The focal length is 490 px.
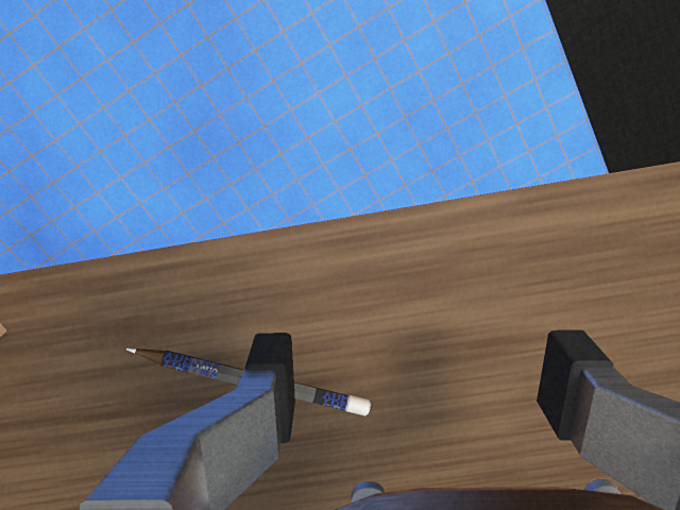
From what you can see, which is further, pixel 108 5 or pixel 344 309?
pixel 344 309

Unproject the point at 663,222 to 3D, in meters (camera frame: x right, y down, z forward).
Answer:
(0.139, -0.014, 0.209)

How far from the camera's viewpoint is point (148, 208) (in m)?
0.20

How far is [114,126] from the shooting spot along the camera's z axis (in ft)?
0.62

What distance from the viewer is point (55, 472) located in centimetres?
25.9

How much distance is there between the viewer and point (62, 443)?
0.25 meters

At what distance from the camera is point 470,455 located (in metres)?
0.26

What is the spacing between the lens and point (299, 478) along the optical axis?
0.26m

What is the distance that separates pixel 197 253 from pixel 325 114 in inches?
3.21

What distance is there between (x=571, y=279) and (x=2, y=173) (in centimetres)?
24.6

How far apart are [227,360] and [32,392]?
0.10m

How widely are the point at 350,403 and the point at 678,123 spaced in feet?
3.41

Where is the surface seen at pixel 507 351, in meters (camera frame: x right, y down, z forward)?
(0.080, 0.046, 0.233)

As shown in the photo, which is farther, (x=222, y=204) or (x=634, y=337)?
(x=634, y=337)

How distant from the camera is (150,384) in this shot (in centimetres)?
23.8

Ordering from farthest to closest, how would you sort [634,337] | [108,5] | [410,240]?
[634,337] > [410,240] > [108,5]

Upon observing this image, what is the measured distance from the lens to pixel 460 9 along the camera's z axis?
17.6 centimetres
